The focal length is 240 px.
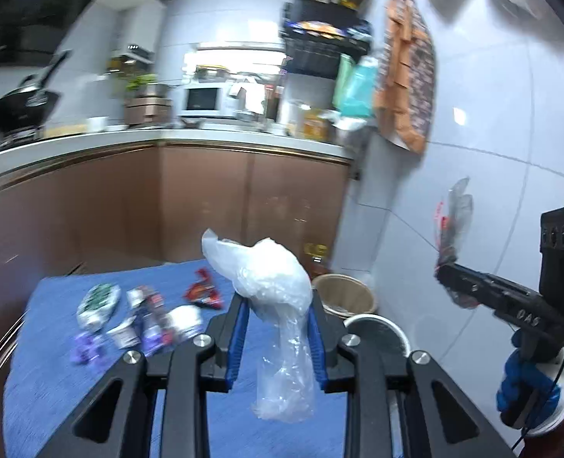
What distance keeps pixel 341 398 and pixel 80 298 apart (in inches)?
22.12

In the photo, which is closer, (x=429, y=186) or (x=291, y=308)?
(x=291, y=308)

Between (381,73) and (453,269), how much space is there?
75.8 centimetres

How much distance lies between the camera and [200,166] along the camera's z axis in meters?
1.025

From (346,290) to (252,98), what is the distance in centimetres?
132.2

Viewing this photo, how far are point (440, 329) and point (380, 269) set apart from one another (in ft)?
1.486

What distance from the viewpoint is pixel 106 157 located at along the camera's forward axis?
60.0cm

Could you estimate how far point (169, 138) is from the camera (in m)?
0.964

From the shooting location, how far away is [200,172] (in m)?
1.036

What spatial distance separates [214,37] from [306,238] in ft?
5.029

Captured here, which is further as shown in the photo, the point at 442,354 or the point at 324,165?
the point at 324,165

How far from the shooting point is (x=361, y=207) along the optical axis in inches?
35.89

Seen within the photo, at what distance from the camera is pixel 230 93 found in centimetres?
111.9

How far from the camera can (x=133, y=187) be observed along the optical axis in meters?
0.814

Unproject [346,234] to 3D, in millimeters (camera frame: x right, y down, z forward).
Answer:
(288, 22, 1021)

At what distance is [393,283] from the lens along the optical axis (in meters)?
0.797

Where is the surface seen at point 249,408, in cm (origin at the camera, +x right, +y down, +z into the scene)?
(-4.5, 25.9, 26.5)

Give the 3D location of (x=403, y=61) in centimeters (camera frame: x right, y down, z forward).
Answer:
(43.3, -59.5, 59.5)

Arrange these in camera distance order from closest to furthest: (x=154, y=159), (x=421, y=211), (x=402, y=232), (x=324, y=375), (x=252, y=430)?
1. (x=324, y=375)
2. (x=252, y=430)
3. (x=421, y=211)
4. (x=402, y=232)
5. (x=154, y=159)

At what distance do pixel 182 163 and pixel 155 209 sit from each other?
10.37 inches

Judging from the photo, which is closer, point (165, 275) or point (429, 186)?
point (165, 275)

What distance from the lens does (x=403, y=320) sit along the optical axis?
0.680 m

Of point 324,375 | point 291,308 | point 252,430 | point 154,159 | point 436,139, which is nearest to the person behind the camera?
point 324,375
